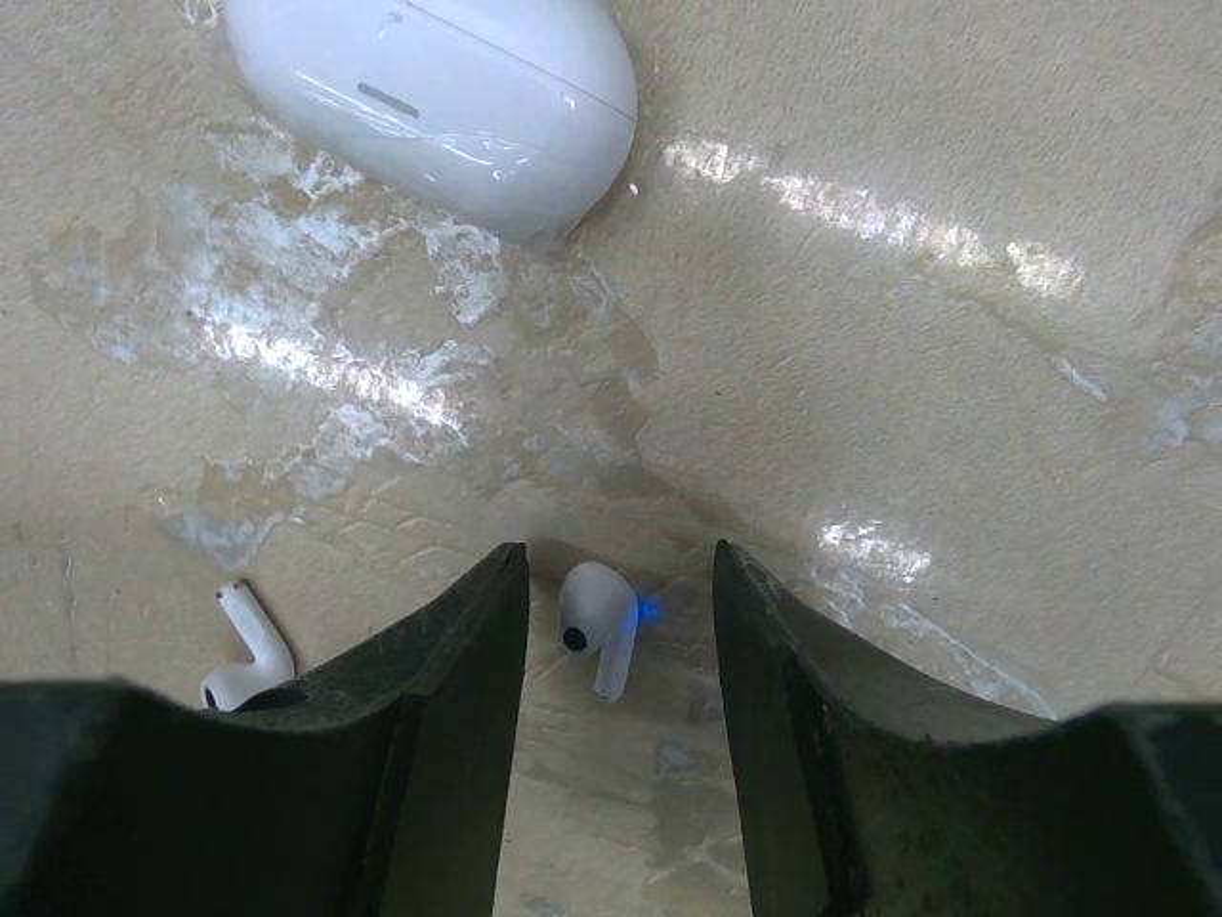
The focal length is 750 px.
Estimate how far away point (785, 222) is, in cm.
13.4
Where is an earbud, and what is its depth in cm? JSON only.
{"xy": [596, 597], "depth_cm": 14.9}
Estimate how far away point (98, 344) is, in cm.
15.2
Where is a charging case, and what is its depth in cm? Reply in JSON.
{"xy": [485, 106], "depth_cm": 11.0}
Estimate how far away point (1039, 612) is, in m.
0.15
